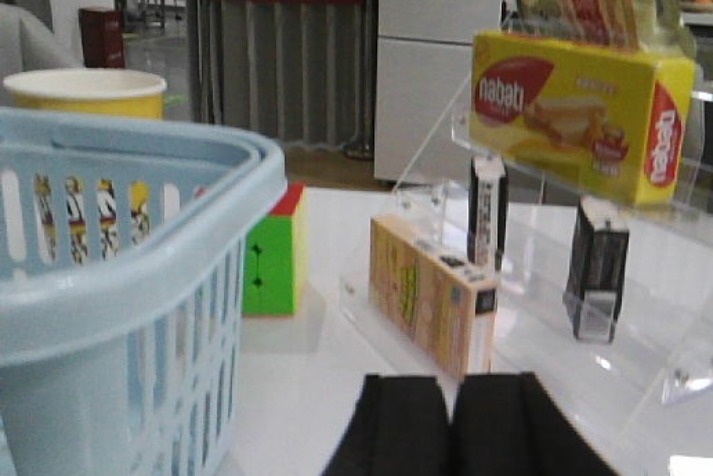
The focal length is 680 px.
To look directly at the yellow wafer box at pixel (594, 115), should a person sharing the camera's viewpoint turn left or right?
Answer:
Right
Which direction, right or left, would a camera pan that heads away from the yellow wafer box at pixel (594, 115)?
Answer:
Left
